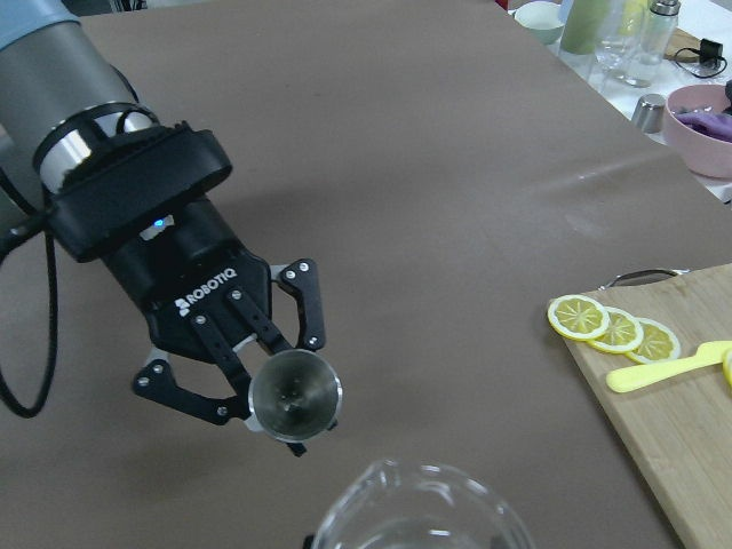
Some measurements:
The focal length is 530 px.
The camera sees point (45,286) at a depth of 61.5 cm.
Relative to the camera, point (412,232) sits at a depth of 66.0 cm.
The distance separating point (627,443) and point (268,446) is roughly 31.1 cm.
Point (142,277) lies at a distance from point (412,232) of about 40.5 cm.
